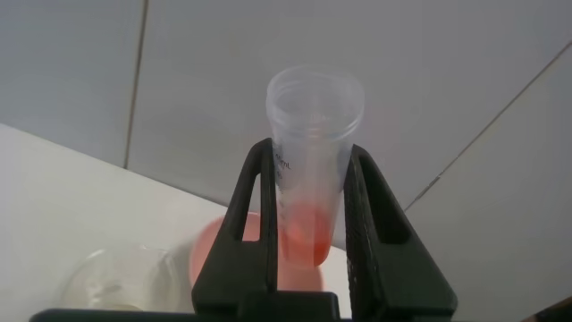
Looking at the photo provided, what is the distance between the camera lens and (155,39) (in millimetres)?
312

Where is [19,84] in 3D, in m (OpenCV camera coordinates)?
(-0.329, -0.099, 0.356)

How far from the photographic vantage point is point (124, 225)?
0.357 m

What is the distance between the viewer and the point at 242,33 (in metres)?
0.301

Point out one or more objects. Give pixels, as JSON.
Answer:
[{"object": "tube", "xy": [307, 170]}]

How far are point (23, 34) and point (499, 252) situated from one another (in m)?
0.717

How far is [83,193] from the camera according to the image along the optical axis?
0.365 meters

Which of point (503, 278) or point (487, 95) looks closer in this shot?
point (487, 95)

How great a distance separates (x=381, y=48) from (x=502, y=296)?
1.742ft

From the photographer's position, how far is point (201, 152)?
1.289ft

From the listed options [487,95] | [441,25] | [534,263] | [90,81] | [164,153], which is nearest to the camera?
[441,25]

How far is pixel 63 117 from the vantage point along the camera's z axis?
1.241 ft

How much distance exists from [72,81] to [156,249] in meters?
0.227

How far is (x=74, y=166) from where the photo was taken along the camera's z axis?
1.274 feet

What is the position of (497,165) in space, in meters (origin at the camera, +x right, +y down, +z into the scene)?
(0.274, 0.001, 0.369)

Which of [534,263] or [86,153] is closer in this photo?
[86,153]

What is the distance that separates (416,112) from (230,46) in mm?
224

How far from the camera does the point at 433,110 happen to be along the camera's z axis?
33.3cm
